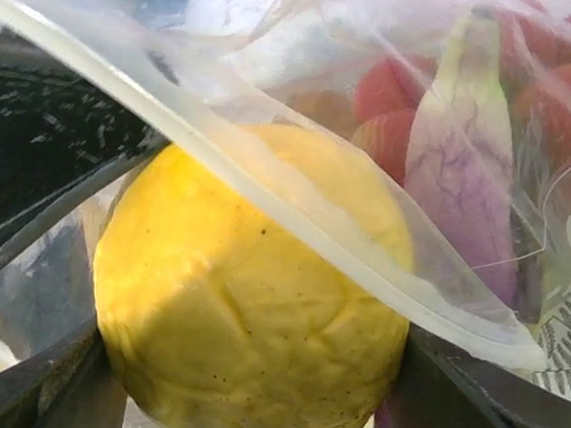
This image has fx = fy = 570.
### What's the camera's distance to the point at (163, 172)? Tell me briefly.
Along the camera's viewing axis, the point at (163, 172) is 4.3 in out.

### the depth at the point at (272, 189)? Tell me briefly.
Looking through the camera, the point at (272, 189) is about 3.9 in away.

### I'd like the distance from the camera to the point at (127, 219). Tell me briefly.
Relative to the camera, the point at (127, 219) sits at a depth of 4.4 in.

